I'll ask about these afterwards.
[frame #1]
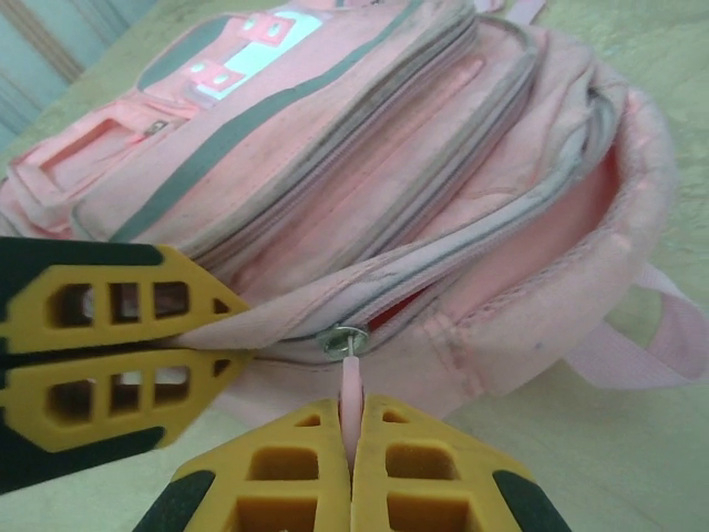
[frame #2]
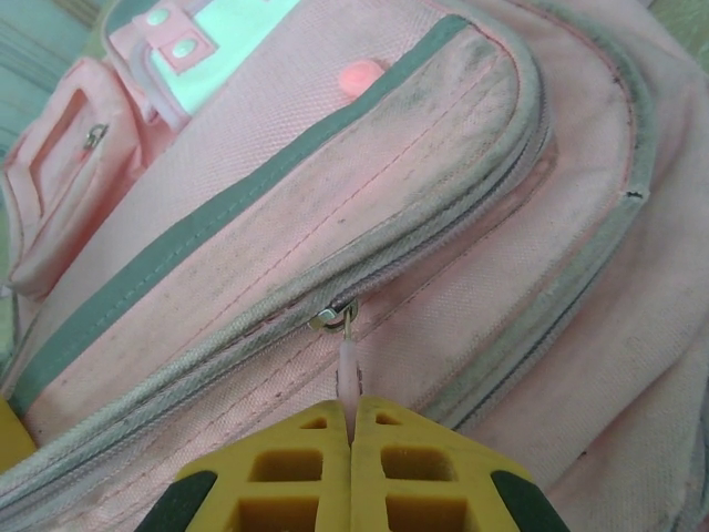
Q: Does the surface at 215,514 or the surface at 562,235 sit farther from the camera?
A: surface at 562,235
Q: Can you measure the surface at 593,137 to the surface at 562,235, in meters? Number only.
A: 0.036
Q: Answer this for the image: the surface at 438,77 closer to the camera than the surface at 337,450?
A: nope
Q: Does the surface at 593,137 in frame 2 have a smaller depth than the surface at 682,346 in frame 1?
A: yep
